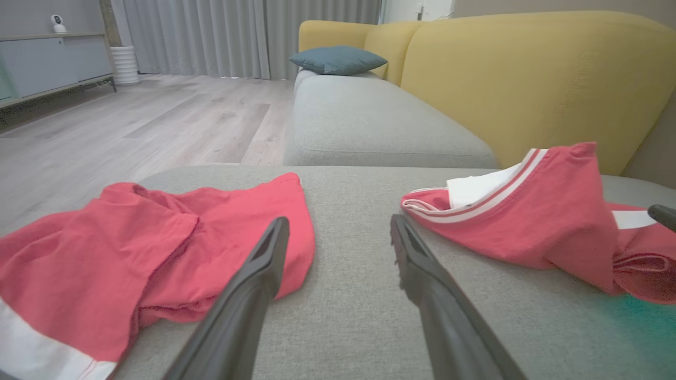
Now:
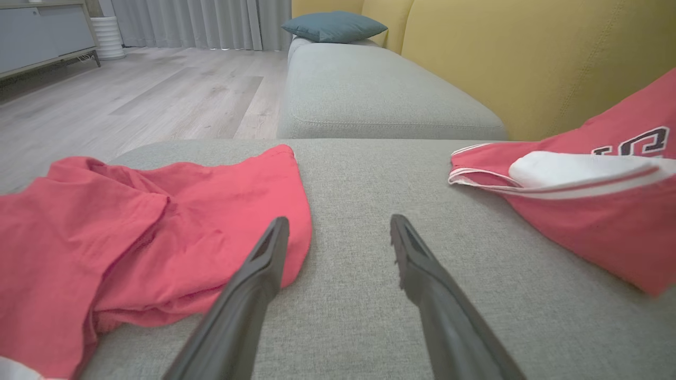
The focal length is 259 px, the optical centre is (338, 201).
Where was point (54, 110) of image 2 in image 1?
[72, 132]
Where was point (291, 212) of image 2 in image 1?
[297, 231]
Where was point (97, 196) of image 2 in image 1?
[142, 215]
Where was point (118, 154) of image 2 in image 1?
[134, 175]
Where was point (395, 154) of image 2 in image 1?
[389, 182]
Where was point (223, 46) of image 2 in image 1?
[233, 75]
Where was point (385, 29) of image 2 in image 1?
[386, 63]
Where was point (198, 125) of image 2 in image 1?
[208, 149]
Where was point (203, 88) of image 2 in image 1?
[213, 114]
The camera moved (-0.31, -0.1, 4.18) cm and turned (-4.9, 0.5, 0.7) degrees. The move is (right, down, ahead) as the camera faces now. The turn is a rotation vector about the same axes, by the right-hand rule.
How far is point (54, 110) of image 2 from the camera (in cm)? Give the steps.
Same point in image 1: (72, 132)
Lens distortion: too large to triangulate
Depth ≈ 136.4 cm
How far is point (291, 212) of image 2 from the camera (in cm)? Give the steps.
Same point in image 1: (297, 231)
Lens distortion: small
With the camera's turn undone = (297, 231) rotated by (4.9, -0.5, -0.7) degrees = (295, 209)
Disparity in x = 295 − 291 = 4 px, too small to triangulate
Depth ≈ 22.0 cm
